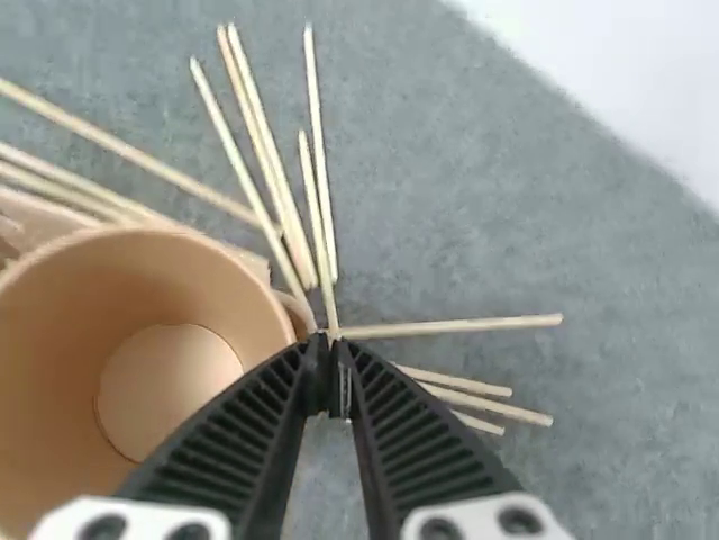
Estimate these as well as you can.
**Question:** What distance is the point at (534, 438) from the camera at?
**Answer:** 34.2 cm

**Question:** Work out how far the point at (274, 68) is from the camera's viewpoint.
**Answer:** 37.8 cm

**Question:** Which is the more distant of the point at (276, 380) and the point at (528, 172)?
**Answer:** the point at (528, 172)

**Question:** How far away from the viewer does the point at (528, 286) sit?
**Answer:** 37.4 cm

